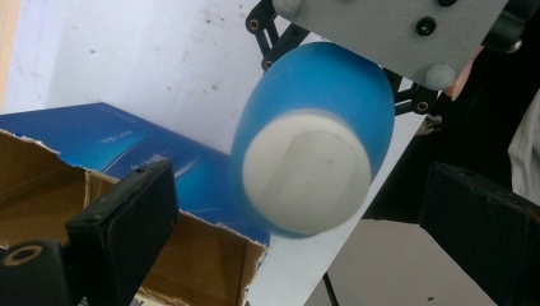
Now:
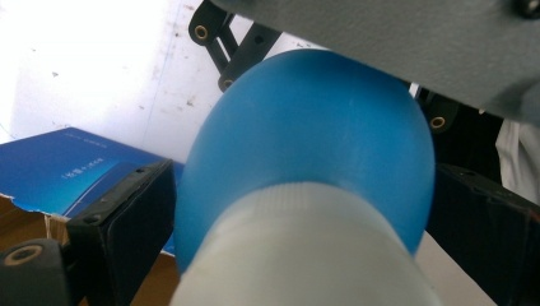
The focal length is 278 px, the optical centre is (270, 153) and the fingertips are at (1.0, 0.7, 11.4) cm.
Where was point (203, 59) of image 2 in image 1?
[230, 46]
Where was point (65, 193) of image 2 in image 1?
[102, 155]
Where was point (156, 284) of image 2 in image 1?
[171, 254]
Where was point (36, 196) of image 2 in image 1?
[78, 155]
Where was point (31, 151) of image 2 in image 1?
[69, 117]
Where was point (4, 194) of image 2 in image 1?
[51, 148]
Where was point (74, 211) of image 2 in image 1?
[111, 170]
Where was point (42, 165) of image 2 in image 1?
[79, 131]
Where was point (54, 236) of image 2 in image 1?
[91, 190]
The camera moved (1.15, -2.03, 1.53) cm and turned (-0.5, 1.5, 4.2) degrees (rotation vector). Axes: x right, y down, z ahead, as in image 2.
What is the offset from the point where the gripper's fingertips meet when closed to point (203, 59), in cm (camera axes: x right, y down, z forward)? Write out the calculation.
Match in image 1: (230, 46)
Lens distortion: small
Corrected for the turn = (230, 46) rotated by (0.5, -1.5, -4.2) degrees = (215, 46)
Shift in y = 46 − 59 = -13 px
Pixels from centre = 46 − 153 = -107 px
Depth = (focal length × move down − pixels from centre × move ahead) ÷ shift = (278 × (-2.03) − (-107) × 1.53) ÷ (-13) = (-564.34 − (-163.71)) ÷ (-13) = -400.63 ÷ (-13) = 30.8 cm
Right of the camera = (x − centre x) × depth ÷ focal length = (203 − 270) × 30.8 ÷ 278 = -7.4 cm
Down from the camera = (y − centre y) × depth ÷ focal length = (59 − 153) × 30.8 ÷ 278 = -10.4 cm
From the fingertips = (right, down, depth) − fingertips = (-7.4, -10.4, 30.8) − (1.0, 0.7, 11.4) = (-8.4, -11.1, 19.4) cm
Between the fingers? no
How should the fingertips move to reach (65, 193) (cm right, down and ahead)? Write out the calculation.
Match in image 1: (102, 155)
Lens distortion: small
Corrected for the turn = (102, 155) rotated by (0.5, -1.5, -4.2) degrees = (92, 165)
Shift in y = 165 − 193 = -28 px
Pixels from centre = 165 − 153 = 12 px
Depth = (focal length × move down − pixels from centre × move ahead) ÷ shift = (278 × (-2.03) − 12 × 1.53) ÷ (-28) = (-564.34 − 18.36) ÷ (-28) = -582.7 ÷ (-28) = 20.8 cm
Right of the camera ≈ -15.5 cm
Down from the camera ≈ 3.0 cm
From the fingertips = (right, down, depth) − fingertips = (-15.5, 3.0, 20.8) − (1.0, 0.7, 11.4) = (-16.5, 2.3, 9.4) cm
Between the fingers? no
